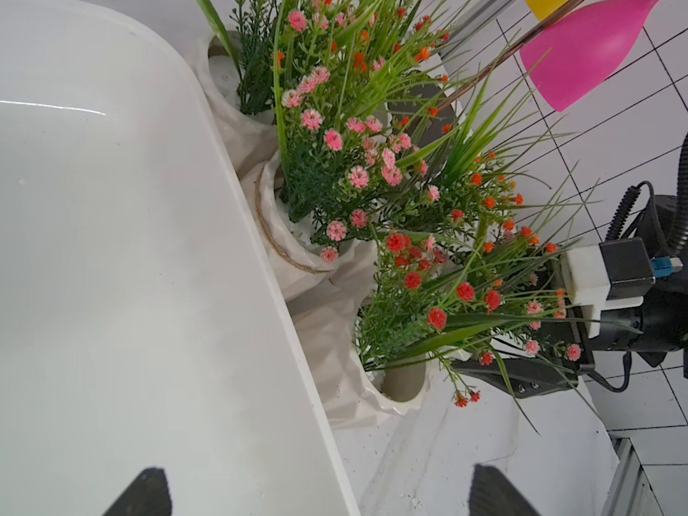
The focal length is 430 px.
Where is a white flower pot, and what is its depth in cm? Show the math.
Pixel: (297, 264)
Edge pixels: (249, 171), (315, 284)
Size in pixels = sqrt((315 - 249)^2 + (284 - 171)^2) = 131 px
Actual size ≈ 8.2 cm
Depth = focal length * actual size / size in pixels = 430 * 8.2 / 131 = 26.9 cm
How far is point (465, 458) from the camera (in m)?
0.42
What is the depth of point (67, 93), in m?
0.26
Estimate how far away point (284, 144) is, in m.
0.24
